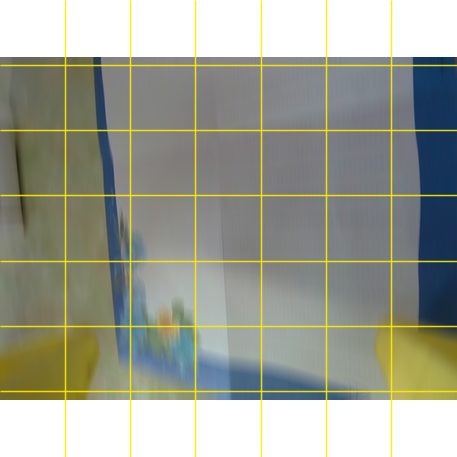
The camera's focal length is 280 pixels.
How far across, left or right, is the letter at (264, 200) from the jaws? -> 1.3 centimetres to the right
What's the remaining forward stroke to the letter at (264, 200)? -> 4.2 centimetres
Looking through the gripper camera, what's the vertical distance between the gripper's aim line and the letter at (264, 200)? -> 3.4 centimetres up
